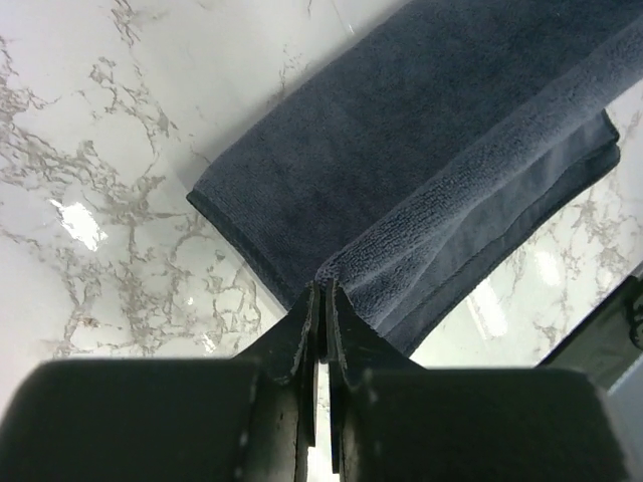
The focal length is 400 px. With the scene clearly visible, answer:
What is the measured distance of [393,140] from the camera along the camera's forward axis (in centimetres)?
19.5

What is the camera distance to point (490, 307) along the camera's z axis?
333mm

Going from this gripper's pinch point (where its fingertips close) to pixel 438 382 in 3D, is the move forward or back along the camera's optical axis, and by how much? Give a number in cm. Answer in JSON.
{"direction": "back", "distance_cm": 11.6}

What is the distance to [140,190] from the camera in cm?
19.5

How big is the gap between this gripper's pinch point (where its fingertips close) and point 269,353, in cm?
6.9

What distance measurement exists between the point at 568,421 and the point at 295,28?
220 mm

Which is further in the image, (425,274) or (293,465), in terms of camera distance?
(425,274)

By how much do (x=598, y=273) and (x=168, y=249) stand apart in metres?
0.401

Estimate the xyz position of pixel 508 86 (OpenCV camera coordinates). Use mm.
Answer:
(82, -70, 177)

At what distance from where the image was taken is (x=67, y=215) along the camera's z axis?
18.4 cm

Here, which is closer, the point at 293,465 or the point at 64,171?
the point at 293,465

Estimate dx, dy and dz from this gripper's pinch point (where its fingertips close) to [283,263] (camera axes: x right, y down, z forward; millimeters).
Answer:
(-19, -9, 36)

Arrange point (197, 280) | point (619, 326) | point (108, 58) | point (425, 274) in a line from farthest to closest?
point (619, 326) > point (425, 274) > point (197, 280) > point (108, 58)

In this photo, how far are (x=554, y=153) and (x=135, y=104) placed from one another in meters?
0.288

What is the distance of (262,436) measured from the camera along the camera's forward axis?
4.3cm

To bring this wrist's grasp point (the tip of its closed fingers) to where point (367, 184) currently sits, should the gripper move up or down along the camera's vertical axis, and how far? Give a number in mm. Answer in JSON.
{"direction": "up", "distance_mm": 47}

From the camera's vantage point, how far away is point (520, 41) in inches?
7.44

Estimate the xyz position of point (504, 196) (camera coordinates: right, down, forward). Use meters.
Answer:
(0.131, -0.034, 0.289)

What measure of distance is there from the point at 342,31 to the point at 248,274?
0.483 feet

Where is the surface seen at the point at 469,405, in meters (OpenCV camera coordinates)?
(0.012, 0.013, 0.032)

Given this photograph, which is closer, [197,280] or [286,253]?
[286,253]

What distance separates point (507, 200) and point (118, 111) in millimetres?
259

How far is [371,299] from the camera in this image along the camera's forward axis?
16.0cm

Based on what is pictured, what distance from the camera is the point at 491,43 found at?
197 millimetres

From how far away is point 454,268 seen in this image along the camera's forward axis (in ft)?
0.957

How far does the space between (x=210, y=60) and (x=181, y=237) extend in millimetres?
91

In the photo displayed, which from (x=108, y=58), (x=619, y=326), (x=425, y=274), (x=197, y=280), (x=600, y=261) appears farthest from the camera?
(x=619, y=326)
